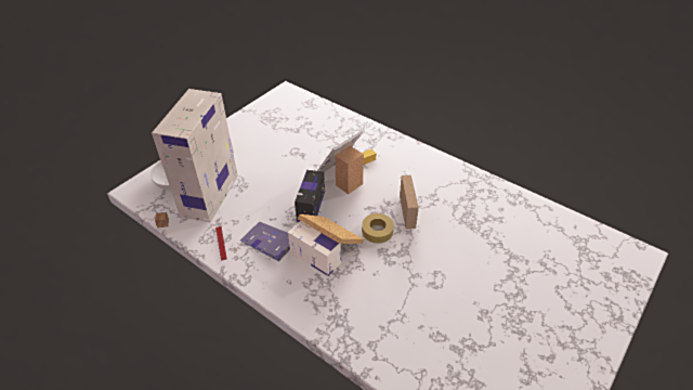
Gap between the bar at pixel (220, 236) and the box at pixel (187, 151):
20 mm
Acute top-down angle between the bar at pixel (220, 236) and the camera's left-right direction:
73 degrees
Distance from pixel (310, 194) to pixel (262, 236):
121 mm
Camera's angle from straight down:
46 degrees
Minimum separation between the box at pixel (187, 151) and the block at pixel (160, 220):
21 mm
